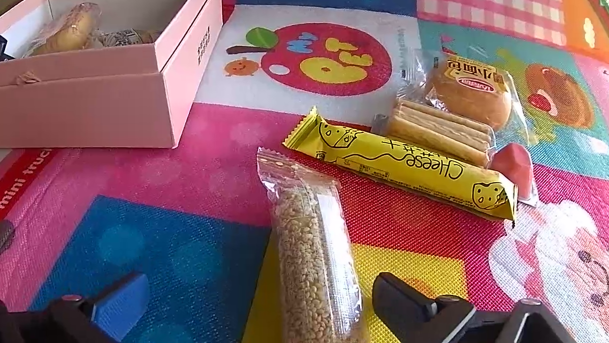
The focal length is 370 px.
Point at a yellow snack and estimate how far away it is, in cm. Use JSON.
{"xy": [483, 192], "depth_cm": 17.4}
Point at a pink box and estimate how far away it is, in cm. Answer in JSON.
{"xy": [133, 94], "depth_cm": 18.8}
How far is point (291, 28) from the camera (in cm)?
34.8
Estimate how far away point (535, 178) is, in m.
0.21
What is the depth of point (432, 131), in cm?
20.2
